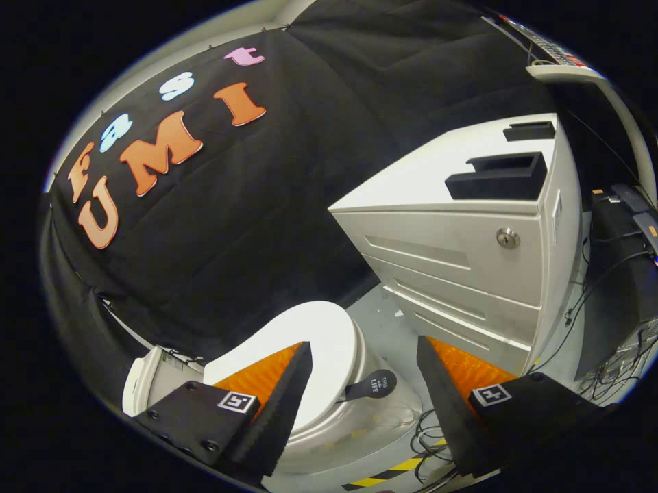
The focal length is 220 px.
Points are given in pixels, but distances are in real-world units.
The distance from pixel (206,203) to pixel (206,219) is 8.9 centimeters.
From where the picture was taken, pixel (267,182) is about 106.9 centimeters away.
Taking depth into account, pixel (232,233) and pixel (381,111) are 111.3 centimeters apart.
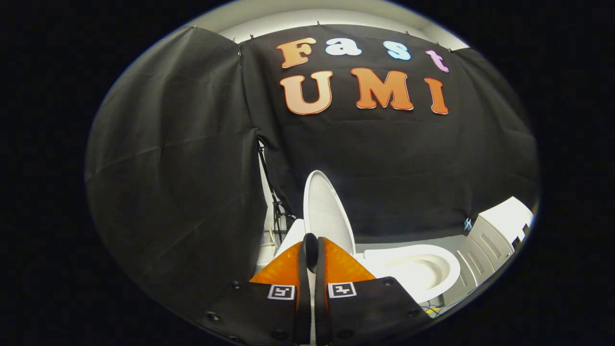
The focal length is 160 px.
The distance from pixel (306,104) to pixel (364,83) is 42.4 centimeters.
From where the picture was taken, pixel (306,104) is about 93.8 centimeters away.
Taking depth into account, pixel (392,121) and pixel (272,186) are 113.3 centimeters apart.
